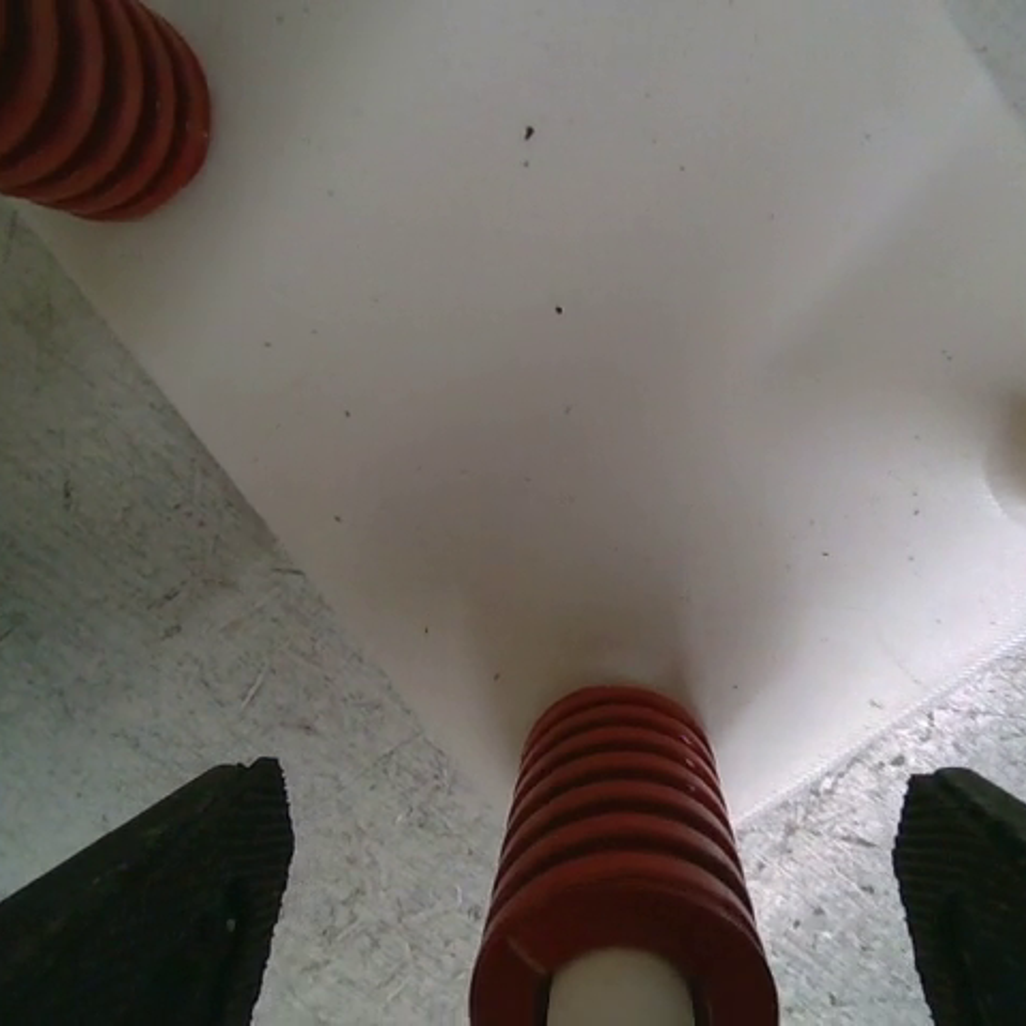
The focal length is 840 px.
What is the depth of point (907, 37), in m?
0.125
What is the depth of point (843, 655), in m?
0.139
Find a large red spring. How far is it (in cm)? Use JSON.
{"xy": [67, 105], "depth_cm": 9.2}
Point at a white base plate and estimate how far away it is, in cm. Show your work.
Pixel: (700, 482)
Opposite edges: (273, 528), (978, 66)
Apparent size = √((978 - 273)² + (528 - 66)²) = 843 px
True size ≈ 13.3 cm
Distance = focal length · true size / apparent size = 840 · 13.3 / 843 = 13.3 cm
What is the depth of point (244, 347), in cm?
12.6
